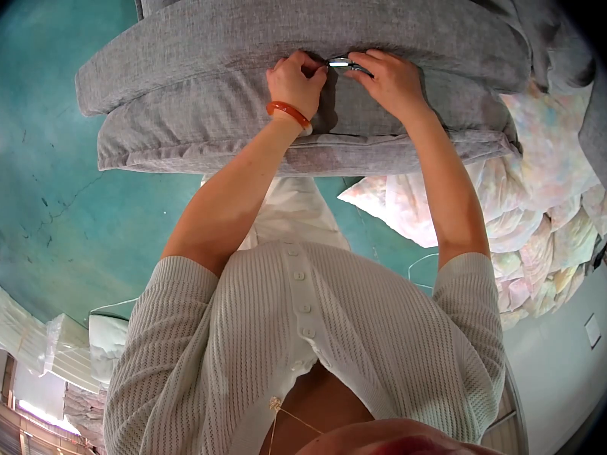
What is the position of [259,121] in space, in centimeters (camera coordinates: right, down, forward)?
(-6.3, -16.0, 32.0)

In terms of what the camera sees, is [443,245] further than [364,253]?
No

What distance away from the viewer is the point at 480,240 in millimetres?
249

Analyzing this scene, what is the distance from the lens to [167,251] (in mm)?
220

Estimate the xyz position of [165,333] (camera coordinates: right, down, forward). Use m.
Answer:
(-0.113, 0.087, 0.154)

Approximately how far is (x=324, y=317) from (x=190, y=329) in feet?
0.394

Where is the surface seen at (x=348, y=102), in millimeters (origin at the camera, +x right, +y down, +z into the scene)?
(67, -181, 299)

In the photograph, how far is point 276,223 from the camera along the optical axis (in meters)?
0.449

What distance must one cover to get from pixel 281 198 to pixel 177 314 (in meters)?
0.376

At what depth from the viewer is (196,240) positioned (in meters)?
0.228

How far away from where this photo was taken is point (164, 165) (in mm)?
391

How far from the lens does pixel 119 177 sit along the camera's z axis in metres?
1.010

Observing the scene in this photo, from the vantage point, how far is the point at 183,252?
22.0 centimetres

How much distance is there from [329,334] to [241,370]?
0.078m

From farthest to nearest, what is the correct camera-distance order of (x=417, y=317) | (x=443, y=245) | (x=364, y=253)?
(x=364, y=253) > (x=443, y=245) > (x=417, y=317)

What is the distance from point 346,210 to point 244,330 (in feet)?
4.275

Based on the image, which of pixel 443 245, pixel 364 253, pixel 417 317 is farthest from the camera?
pixel 364 253

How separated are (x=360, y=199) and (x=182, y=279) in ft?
3.933

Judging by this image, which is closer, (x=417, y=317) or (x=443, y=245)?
(x=417, y=317)

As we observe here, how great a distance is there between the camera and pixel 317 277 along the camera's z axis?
9.02 inches

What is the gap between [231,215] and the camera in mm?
248

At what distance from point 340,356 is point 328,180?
114.5 centimetres
